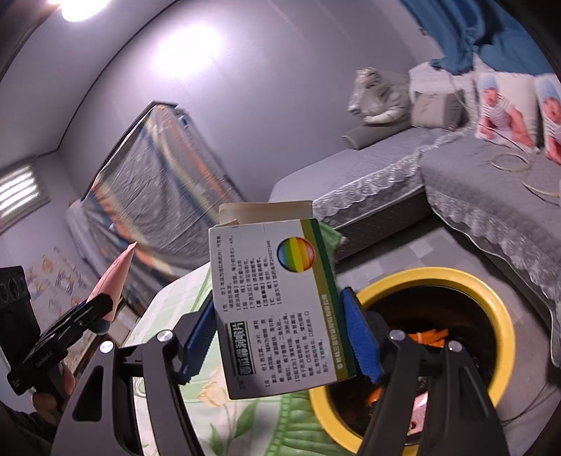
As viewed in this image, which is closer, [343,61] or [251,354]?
[251,354]

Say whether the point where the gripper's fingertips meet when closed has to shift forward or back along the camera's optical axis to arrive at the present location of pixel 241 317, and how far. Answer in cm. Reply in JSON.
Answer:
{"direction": "back", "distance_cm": 2.8}

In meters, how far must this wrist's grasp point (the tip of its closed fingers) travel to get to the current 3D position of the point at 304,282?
0.024

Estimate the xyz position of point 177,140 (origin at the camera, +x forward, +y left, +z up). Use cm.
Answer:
(136.0, 77.6, 74.1)

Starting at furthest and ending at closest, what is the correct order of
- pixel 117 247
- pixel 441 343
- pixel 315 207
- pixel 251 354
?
pixel 117 247
pixel 315 207
pixel 441 343
pixel 251 354

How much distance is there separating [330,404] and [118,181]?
2113 mm

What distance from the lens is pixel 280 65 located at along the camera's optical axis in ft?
4.828

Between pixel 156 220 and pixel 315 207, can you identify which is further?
pixel 156 220

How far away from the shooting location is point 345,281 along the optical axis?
3.762 ft

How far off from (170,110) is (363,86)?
155.4cm

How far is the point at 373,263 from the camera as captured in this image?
112.5 centimetres

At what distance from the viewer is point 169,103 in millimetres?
1418

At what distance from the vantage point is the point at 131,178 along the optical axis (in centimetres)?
146.9

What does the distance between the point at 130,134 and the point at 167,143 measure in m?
0.399

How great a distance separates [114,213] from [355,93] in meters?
2.389

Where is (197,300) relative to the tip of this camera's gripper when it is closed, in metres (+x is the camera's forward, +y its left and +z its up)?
(0.431, 0.236, -0.136)

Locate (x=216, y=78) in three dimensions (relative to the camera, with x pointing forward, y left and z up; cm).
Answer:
(153.7, 59.9, 149.6)

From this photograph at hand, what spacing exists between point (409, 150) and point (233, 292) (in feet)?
4.125

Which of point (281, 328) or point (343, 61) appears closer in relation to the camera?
point (281, 328)

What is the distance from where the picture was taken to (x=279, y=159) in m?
1.904

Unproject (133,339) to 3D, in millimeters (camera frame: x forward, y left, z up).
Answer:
(578, 531, -360)

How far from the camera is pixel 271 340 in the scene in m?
0.099

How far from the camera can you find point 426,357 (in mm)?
63

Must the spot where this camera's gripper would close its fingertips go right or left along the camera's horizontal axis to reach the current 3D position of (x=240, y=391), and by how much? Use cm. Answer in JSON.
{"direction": "left", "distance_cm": 2.1}

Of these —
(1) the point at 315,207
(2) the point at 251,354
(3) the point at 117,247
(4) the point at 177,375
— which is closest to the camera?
(4) the point at 177,375

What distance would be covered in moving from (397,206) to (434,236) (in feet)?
0.958

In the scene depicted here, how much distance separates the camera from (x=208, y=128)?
1.769 meters
